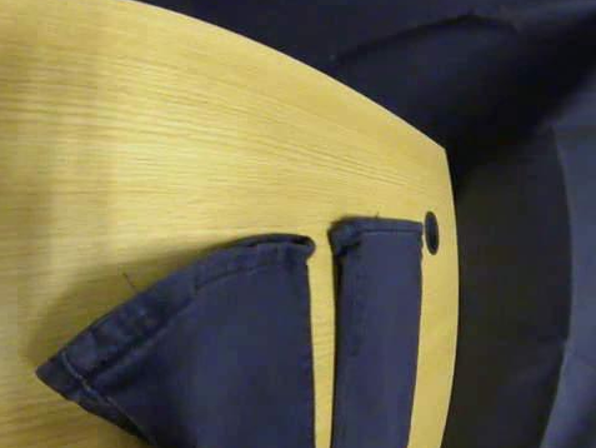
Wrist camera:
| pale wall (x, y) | not in view |
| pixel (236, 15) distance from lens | 57.5 cm |
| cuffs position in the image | (260, 272) |
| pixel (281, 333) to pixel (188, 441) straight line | 8.7 cm |
